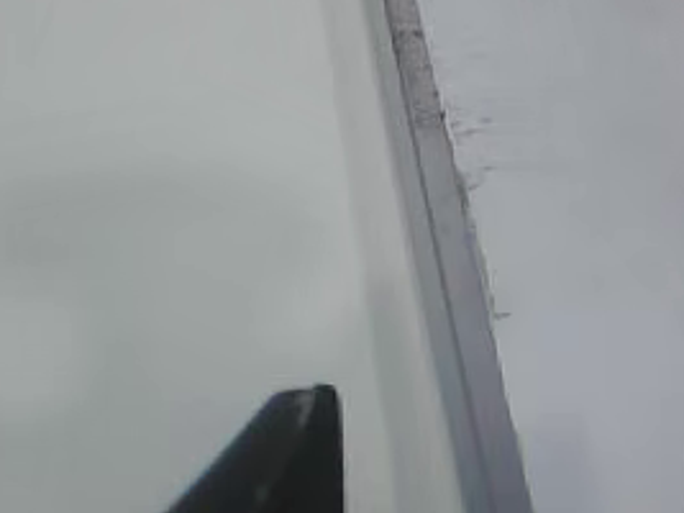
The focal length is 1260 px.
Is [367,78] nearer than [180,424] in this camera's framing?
No

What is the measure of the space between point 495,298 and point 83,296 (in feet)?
0.40

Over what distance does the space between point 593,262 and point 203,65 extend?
6.06 inches

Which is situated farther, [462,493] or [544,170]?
[544,170]

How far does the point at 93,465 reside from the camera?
0.36 meters

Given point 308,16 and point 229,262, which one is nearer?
point 229,262

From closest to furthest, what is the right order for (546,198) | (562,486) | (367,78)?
(562,486)
(546,198)
(367,78)

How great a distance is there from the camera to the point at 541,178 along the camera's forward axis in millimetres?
391

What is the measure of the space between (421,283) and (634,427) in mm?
77

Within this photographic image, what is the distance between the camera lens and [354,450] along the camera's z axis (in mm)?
352

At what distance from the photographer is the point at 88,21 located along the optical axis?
45.5cm

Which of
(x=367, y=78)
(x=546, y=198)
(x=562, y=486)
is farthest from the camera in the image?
(x=367, y=78)

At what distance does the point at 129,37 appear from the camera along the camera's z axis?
449 mm

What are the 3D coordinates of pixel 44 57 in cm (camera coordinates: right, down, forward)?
(-10.2, -6.9, 44.8)

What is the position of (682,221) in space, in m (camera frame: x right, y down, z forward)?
(0.103, -0.010, 0.376)

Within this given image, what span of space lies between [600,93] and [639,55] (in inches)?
0.85

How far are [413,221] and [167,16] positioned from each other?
0.13 meters

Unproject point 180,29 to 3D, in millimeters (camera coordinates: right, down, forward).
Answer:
(-56, -80, 448)

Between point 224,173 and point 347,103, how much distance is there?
0.153 feet

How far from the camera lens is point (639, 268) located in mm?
369

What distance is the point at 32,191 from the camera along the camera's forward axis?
0.42 m

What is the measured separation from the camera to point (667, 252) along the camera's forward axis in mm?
371

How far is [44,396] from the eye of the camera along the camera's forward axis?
375mm
